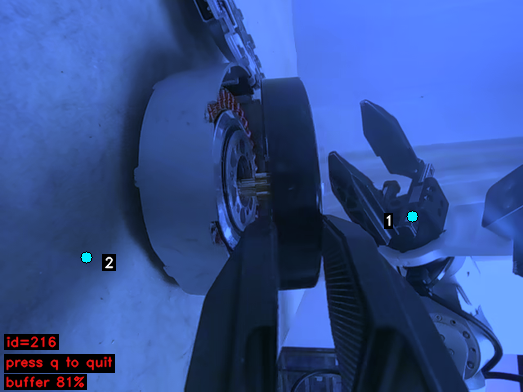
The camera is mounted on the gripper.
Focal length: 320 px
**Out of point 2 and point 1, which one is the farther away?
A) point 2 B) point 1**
B

